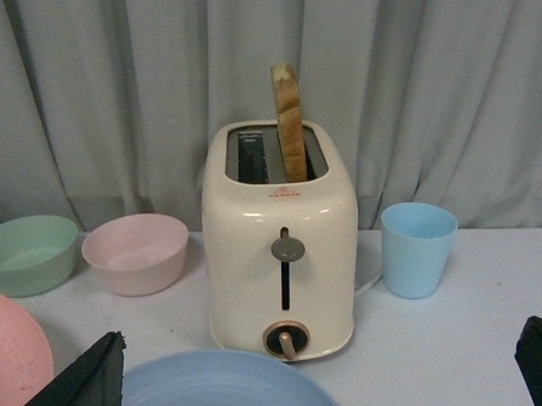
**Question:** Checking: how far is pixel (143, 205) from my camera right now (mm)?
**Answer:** Roughly 606 mm.

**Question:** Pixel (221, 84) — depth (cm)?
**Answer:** Roughly 50.9 cm.

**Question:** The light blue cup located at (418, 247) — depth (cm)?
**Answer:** Roughly 46.9 cm.

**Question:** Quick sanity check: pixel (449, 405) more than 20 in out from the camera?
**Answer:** No.

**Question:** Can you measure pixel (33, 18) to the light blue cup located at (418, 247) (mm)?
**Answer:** Roughly 453 mm.

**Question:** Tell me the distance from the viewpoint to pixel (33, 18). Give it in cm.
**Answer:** Roughly 49.7 cm.

